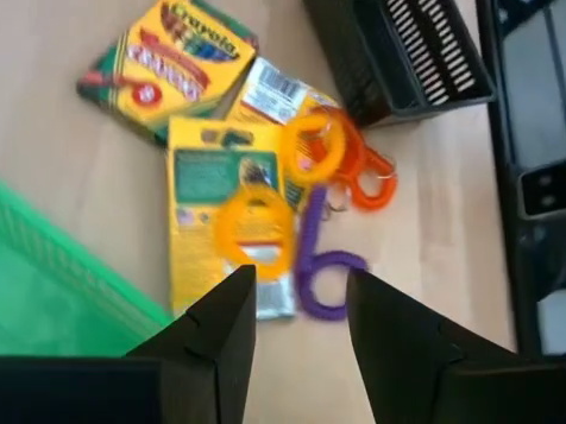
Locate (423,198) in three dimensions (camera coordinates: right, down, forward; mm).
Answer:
(123, -11, 345)

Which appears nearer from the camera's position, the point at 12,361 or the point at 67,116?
the point at 12,361

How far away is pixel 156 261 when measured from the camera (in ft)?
0.77

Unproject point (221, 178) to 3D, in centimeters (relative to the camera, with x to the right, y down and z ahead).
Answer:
(-3.9, -2.1, 24.4)

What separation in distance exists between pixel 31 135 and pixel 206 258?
129mm

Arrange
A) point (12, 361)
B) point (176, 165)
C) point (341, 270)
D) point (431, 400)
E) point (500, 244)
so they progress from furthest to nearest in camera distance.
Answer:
point (500, 244) → point (341, 270) → point (176, 165) → point (431, 400) → point (12, 361)

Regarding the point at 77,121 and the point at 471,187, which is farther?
the point at 471,187

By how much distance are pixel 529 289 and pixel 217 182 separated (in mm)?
298

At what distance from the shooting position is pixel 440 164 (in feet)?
1.21

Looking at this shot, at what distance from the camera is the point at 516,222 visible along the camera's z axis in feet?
1.22

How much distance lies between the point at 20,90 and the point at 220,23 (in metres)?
0.15

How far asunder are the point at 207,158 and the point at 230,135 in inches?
0.98

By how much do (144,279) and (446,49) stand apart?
0.33 m

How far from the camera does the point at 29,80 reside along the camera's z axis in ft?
0.76

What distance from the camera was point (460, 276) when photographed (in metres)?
0.34

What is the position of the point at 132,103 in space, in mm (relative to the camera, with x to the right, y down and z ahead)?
(-98, -70, 245)

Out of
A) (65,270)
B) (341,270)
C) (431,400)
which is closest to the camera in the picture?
(431,400)

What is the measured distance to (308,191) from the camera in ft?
0.91

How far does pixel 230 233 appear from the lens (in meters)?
0.23

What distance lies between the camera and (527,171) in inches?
15.76

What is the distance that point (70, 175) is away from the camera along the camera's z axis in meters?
0.23

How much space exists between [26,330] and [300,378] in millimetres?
163

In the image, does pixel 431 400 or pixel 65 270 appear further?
pixel 65 270
